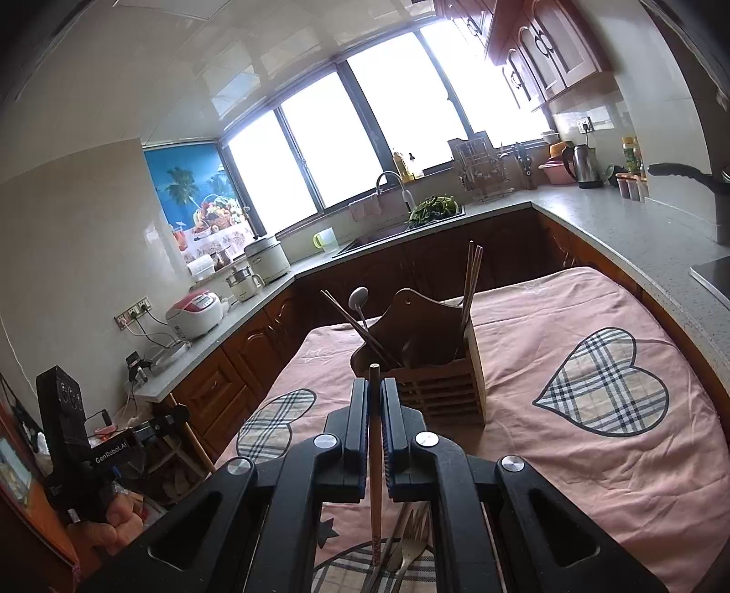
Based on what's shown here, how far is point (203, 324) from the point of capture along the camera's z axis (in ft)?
4.08

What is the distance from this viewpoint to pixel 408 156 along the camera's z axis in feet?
5.60

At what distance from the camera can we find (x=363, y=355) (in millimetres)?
357

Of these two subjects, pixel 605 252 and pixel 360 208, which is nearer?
pixel 605 252

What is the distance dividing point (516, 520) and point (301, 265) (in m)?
2.02

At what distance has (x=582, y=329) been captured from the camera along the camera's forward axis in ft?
1.22

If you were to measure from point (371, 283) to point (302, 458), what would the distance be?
1.52 metres

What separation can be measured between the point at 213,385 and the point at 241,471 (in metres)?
1.22

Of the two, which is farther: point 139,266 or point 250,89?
point 250,89

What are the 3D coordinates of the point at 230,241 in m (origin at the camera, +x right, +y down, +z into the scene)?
(-1.187, -0.609, 2.118)

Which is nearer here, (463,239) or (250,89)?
(463,239)

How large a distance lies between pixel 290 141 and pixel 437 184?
4.238 ft

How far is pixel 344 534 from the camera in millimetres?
251

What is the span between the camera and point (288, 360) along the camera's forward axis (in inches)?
59.60

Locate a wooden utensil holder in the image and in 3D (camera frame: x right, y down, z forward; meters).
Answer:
(434, 370), at (0.071, 0.064, 0.304)

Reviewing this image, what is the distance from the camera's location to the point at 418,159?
1.80m

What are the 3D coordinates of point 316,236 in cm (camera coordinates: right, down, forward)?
(-37.3, -52.4, 185.7)

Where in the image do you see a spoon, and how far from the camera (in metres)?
(358, 299), 0.393 metres

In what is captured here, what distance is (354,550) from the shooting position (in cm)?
22.8
